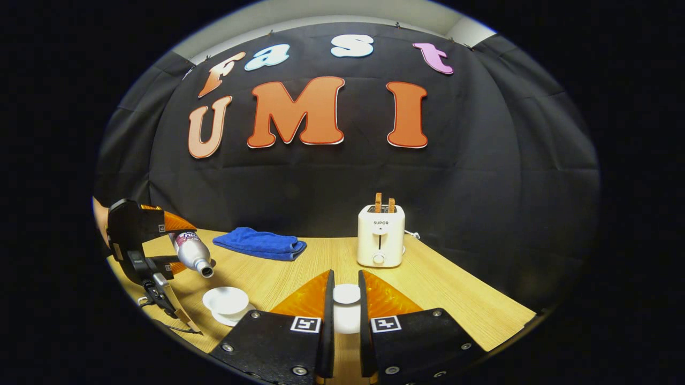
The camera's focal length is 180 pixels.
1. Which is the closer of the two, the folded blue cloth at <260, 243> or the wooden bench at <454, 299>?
wooden bench
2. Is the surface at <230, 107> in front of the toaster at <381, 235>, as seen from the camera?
no
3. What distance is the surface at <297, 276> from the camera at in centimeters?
41.3
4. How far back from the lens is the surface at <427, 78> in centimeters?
50.8
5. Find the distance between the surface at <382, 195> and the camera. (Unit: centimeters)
67.7
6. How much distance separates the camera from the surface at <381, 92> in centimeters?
55.0
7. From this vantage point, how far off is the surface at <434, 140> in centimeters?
58.4
